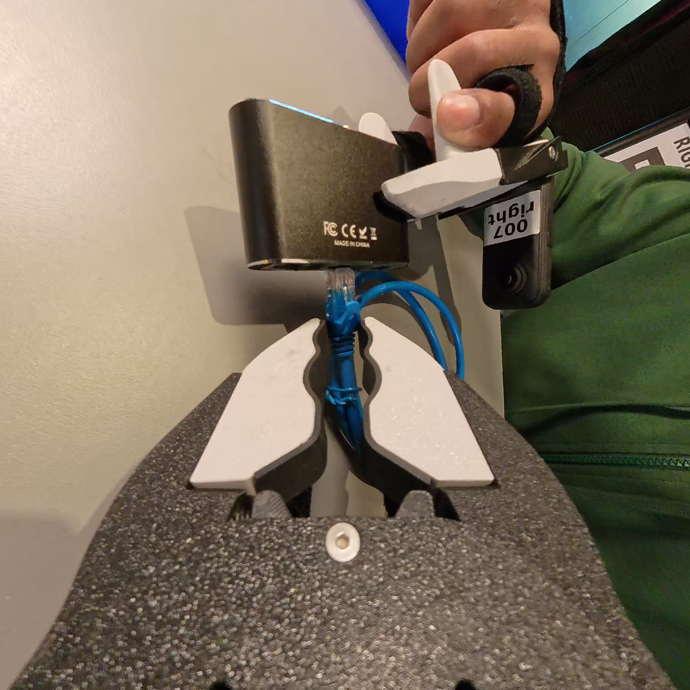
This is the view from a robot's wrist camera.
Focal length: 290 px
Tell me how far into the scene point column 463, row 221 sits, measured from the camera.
33.7 centimeters

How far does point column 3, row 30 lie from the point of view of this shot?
9.8 centimeters

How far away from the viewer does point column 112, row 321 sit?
10.1 centimeters

